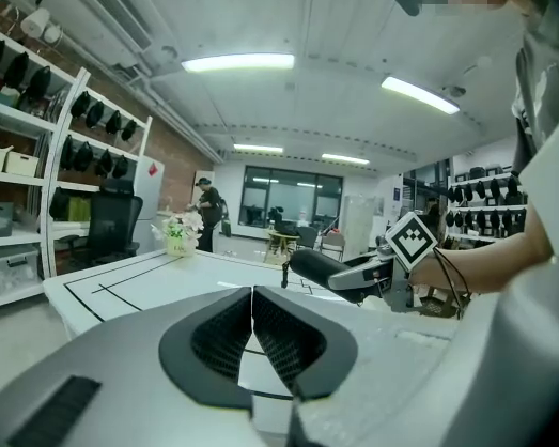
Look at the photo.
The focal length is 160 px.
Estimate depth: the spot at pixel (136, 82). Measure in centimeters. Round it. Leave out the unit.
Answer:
117
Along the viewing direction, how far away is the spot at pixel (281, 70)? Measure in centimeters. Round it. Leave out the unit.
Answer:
156
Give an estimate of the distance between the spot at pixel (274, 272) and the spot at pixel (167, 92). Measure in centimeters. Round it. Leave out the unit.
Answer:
330
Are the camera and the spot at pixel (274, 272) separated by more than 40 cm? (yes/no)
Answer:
Yes
